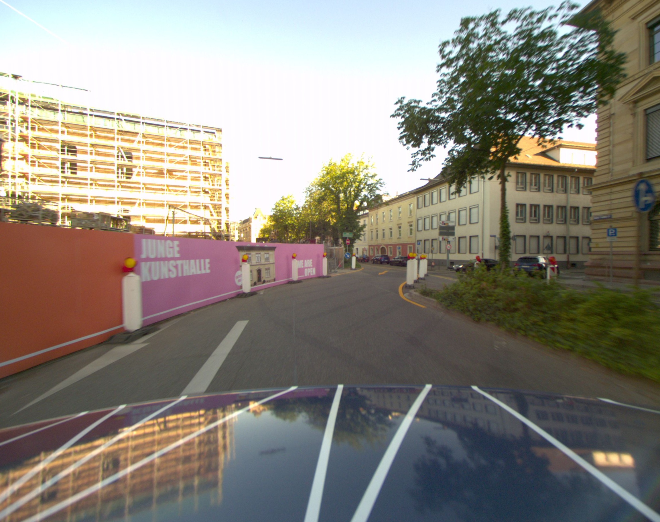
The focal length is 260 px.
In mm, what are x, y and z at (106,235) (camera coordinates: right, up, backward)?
(-12250, 1419, -14923)

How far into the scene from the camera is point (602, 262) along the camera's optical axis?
1453 centimetres

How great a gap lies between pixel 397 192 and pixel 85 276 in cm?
5706

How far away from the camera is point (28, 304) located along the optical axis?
3765 mm

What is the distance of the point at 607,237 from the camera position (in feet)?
39.8

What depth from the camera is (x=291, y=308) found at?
25.7 ft

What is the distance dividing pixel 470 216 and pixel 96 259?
107 ft

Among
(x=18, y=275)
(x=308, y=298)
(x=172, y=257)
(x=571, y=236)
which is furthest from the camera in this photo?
(x=571, y=236)

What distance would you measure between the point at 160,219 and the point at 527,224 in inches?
1742

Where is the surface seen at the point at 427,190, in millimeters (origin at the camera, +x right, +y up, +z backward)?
(14518, 10367, -37543)

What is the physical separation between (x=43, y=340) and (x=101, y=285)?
43.6 inches

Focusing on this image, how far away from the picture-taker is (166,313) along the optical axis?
21.0 ft

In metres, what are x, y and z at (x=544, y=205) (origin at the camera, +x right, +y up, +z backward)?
(23.94, 6.13, -27.76)

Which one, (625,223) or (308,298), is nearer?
(308,298)

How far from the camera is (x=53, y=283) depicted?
13.4ft

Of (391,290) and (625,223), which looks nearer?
(391,290)

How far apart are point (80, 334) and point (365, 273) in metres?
16.6

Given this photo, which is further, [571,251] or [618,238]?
[571,251]

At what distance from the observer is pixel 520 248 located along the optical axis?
27.7 m

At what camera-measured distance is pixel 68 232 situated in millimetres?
12297

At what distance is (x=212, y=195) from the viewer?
37.2m

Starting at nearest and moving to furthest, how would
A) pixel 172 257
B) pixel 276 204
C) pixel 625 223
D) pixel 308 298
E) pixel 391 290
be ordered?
1. pixel 172 257
2. pixel 308 298
3. pixel 391 290
4. pixel 625 223
5. pixel 276 204

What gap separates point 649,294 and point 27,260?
1960 centimetres
